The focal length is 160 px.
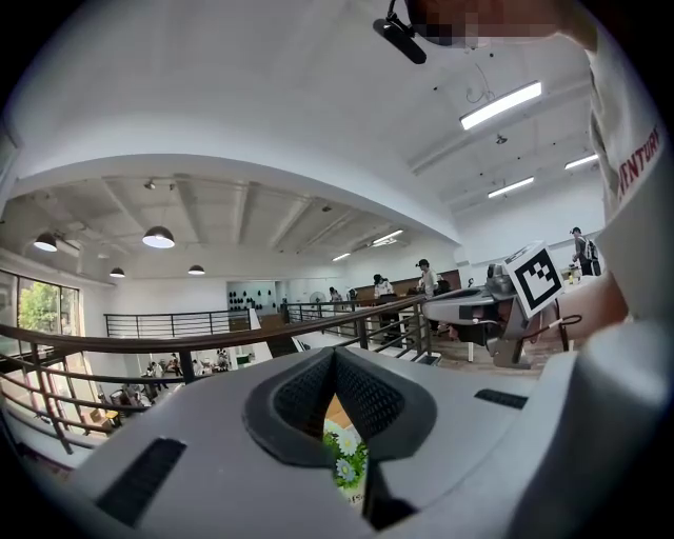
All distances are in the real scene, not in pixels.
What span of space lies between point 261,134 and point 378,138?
214.4cm

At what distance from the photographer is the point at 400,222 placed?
234.9 centimetres

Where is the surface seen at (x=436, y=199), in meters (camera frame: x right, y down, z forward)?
(2.588, -1.790, 3.449)

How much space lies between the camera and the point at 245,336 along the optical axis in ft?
2.644

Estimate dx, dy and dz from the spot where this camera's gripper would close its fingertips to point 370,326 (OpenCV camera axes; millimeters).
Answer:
(770, 1210, 3227)

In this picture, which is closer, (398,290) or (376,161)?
(376,161)

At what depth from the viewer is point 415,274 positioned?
5.331 metres

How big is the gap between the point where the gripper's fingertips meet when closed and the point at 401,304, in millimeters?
1757

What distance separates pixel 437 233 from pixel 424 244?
2.458 metres

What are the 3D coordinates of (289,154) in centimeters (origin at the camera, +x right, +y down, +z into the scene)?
(-40.1, -101.6, 118.7)

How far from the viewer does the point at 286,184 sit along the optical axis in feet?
4.193

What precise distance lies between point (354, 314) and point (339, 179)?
130.1 cm

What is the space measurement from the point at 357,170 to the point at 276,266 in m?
5.490

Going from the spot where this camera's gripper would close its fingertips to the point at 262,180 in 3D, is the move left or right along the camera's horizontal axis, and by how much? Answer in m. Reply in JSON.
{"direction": "left", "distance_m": 0.612}

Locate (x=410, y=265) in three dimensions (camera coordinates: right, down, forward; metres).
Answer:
(2.744, -0.139, 5.460)

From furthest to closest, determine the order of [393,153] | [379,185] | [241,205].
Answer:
1. [241,205]
2. [393,153]
3. [379,185]

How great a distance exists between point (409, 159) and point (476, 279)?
4.042 metres

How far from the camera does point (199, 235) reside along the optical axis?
436.8 centimetres

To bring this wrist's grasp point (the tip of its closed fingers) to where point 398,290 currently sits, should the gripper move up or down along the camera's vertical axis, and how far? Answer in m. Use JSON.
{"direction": "down", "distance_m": 0.714}

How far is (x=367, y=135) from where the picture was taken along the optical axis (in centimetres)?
211.9

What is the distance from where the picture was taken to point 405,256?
558.4 centimetres

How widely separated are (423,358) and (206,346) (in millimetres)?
2367

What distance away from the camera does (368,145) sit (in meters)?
2.057

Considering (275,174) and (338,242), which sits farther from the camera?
(338,242)

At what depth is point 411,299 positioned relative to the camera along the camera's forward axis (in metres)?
1.844

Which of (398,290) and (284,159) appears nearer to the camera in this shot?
(284,159)

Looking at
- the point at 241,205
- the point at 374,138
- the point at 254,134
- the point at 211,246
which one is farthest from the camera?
the point at 211,246
